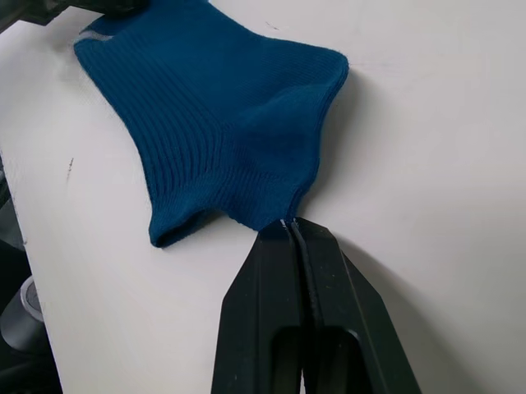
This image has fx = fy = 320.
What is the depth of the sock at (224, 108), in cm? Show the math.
Real size ≈ 9.3 cm
Endpoints: (133, 139), (348, 67)
Apparent size = √((348 − 133)² + (139 − 67)²) = 227 px
Depth = focal length × real size / apparent size = 320 × 9.3 / 227 = 13.1 cm
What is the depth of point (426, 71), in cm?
10.7
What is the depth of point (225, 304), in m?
0.063
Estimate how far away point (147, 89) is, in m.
0.153
